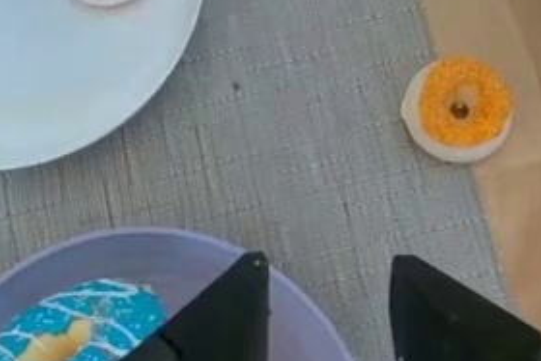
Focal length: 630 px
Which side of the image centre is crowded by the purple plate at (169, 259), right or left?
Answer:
Left
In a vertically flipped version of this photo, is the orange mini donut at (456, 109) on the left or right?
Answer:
Right
